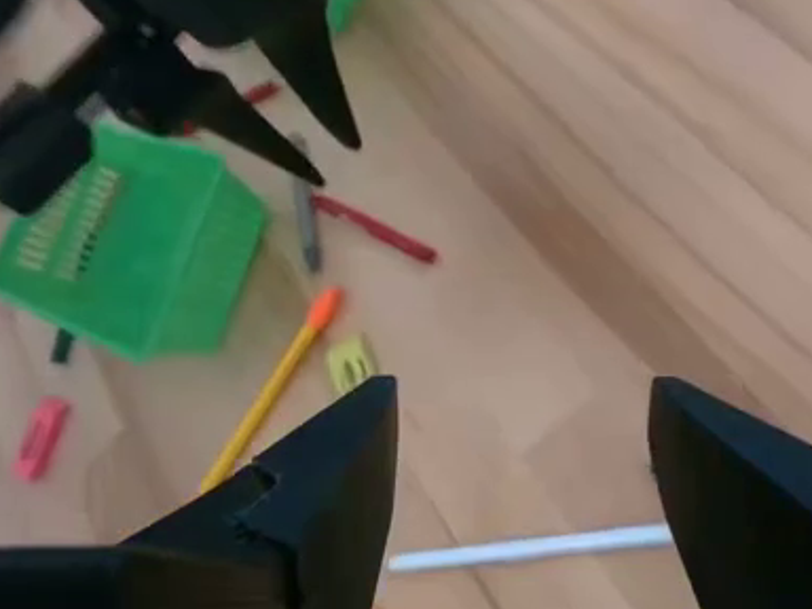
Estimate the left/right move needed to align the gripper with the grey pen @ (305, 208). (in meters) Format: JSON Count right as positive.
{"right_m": -0.100}
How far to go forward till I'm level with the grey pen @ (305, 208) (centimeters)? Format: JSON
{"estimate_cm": 27.8}
